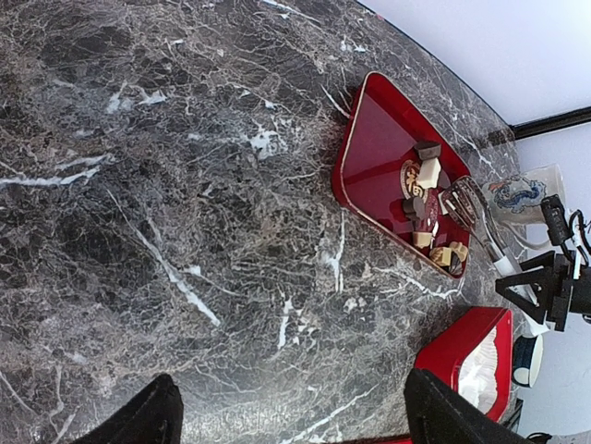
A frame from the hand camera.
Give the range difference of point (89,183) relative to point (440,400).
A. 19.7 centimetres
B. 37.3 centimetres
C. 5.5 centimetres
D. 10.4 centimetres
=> D. 10.4 centimetres
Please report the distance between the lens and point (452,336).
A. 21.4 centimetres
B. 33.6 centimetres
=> B. 33.6 centimetres
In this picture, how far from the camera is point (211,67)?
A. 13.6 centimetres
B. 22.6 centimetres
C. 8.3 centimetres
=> B. 22.6 centimetres
